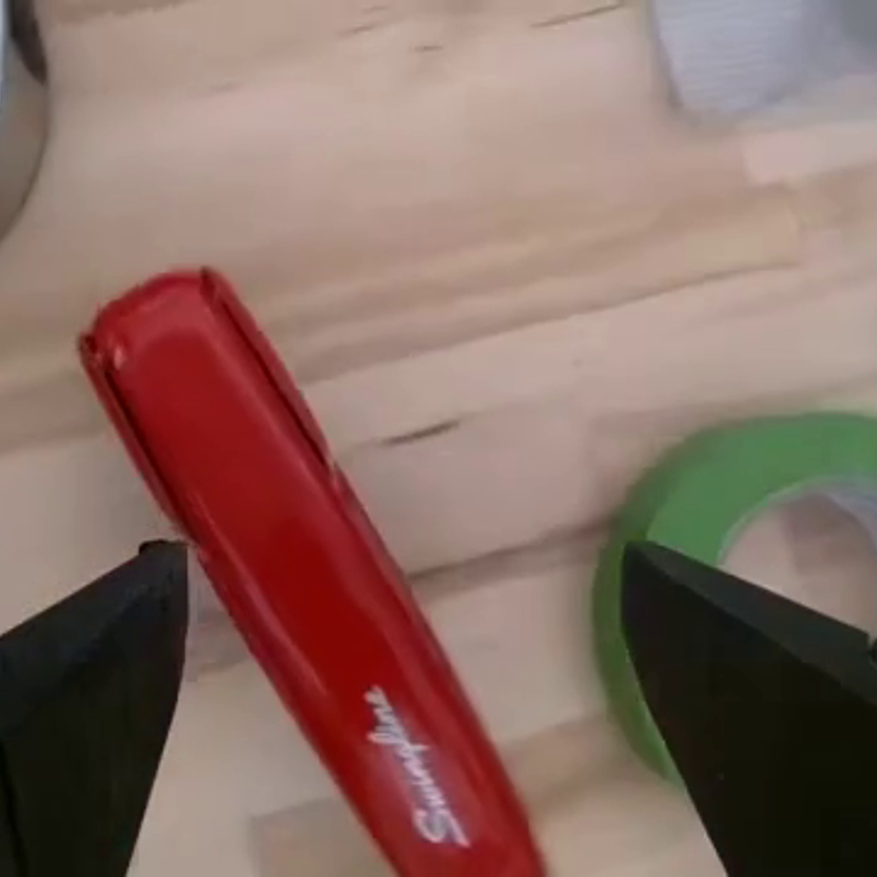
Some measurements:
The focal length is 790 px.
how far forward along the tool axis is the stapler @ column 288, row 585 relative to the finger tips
0.049 m
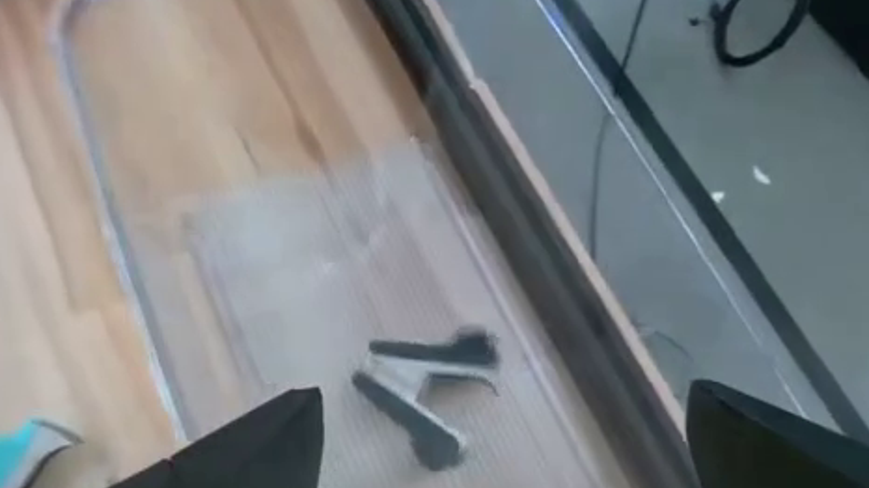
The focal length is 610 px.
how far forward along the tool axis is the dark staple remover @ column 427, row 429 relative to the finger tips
0.119 m
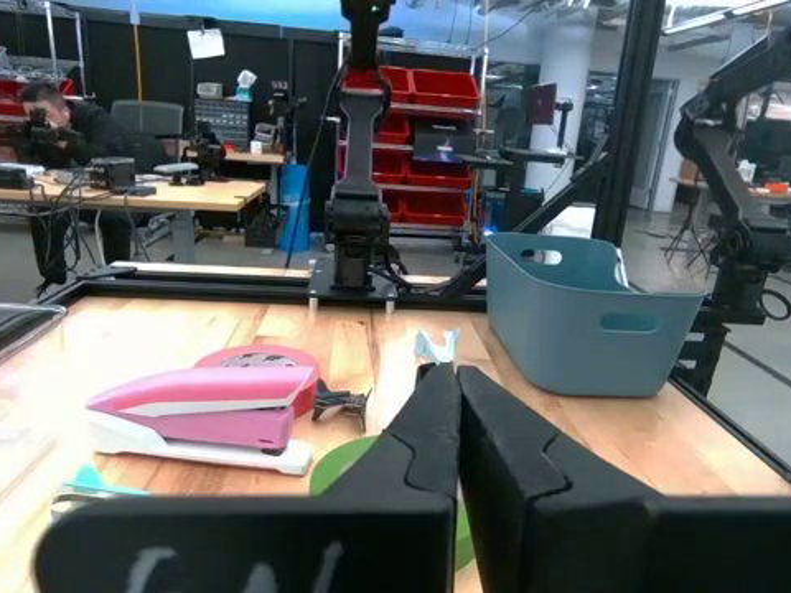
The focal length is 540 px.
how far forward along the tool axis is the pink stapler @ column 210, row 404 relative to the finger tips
0.239 m
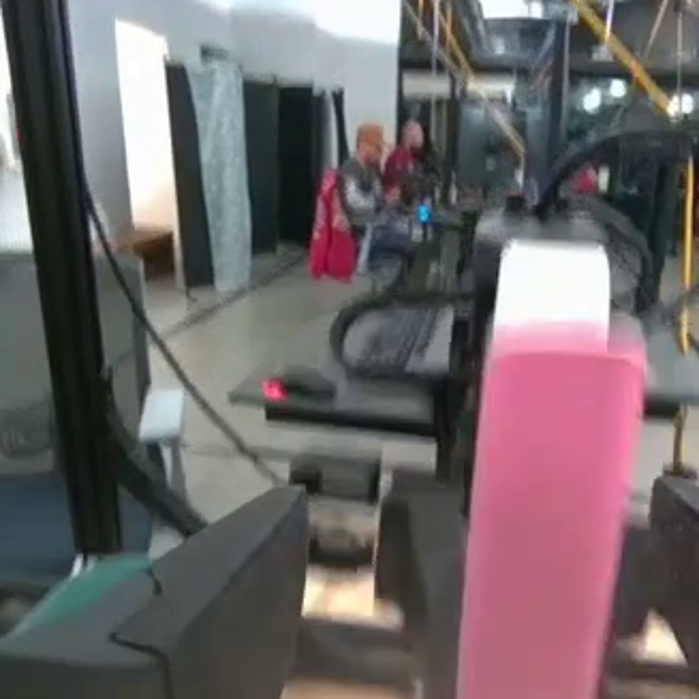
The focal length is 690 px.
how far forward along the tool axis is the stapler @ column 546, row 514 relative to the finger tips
0.013 m
